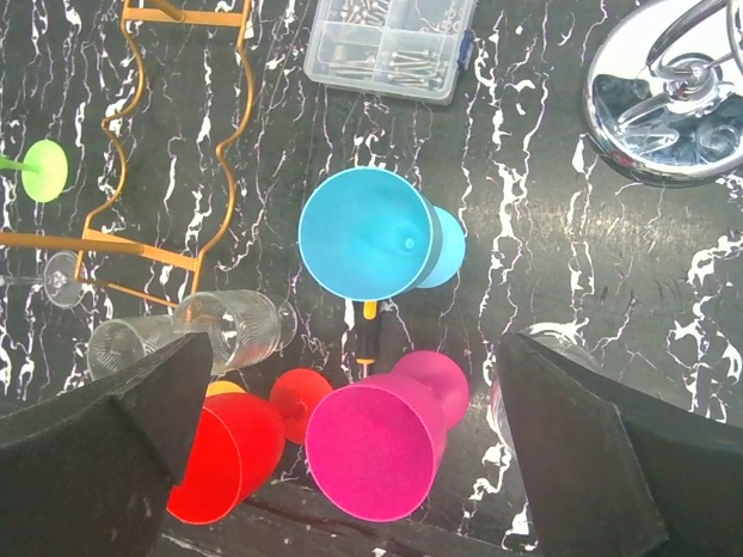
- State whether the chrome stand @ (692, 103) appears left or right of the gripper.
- Right, no doubt.
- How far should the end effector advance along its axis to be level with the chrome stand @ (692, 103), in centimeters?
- About 25.8 cm.
